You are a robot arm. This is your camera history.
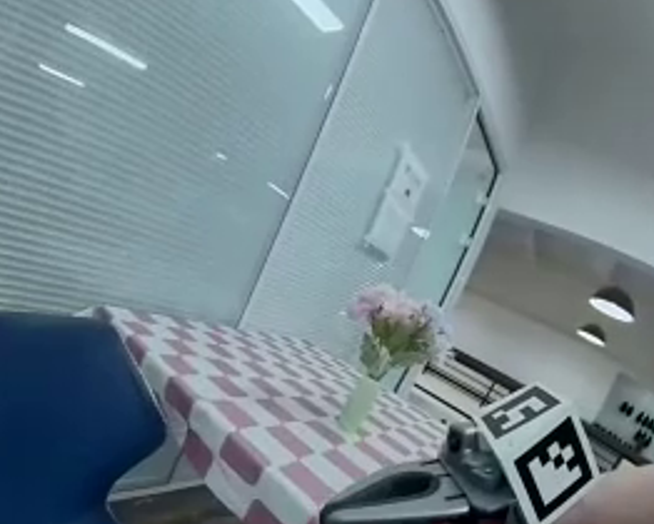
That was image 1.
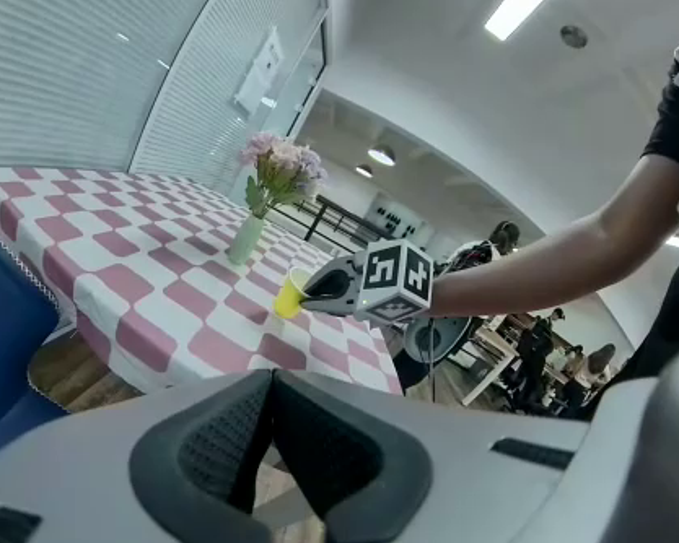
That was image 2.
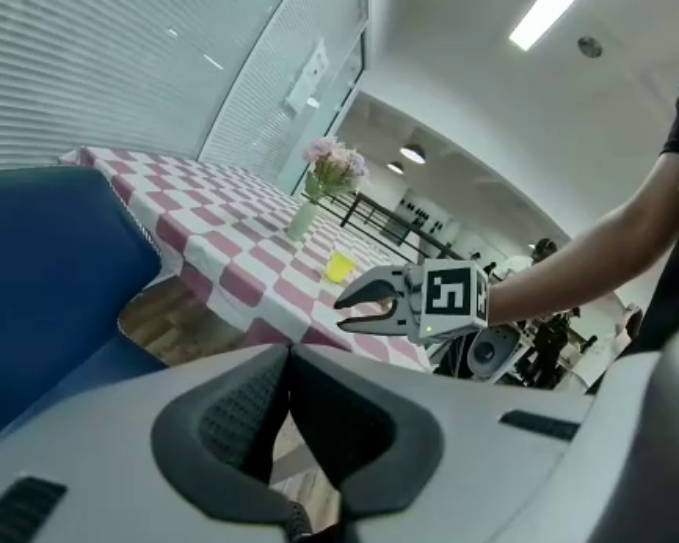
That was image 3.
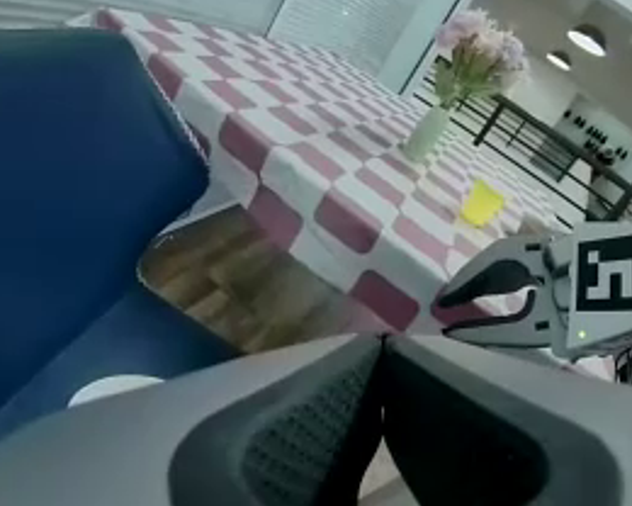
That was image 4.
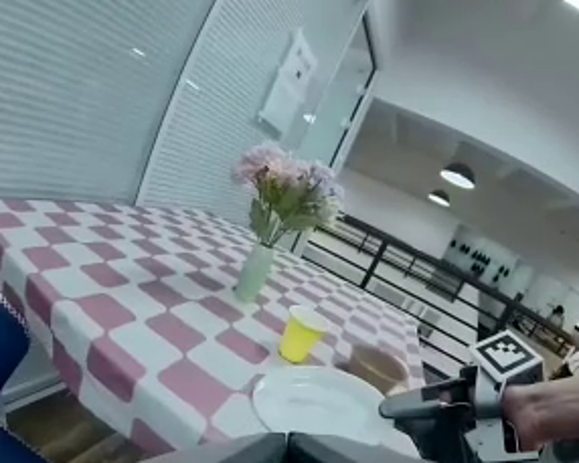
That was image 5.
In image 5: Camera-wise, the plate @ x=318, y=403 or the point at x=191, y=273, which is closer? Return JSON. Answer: {"value": "plate @ x=318, y=403"}
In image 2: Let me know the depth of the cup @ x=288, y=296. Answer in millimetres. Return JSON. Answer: {"value_mm": 475}
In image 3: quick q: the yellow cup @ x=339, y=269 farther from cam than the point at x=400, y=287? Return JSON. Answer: {"value": true}
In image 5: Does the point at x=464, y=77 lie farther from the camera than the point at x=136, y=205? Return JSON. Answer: {"value": true}
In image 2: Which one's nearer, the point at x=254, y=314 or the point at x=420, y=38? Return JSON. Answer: {"value": "point at x=254, y=314"}
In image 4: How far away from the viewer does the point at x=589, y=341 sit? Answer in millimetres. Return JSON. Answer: {"value_mm": 216}
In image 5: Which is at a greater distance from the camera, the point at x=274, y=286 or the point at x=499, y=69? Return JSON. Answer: {"value": "point at x=499, y=69"}
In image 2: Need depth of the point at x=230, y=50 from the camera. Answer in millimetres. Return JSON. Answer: {"value_mm": 818}
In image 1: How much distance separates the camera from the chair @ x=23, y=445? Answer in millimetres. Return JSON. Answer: {"value_mm": 389}
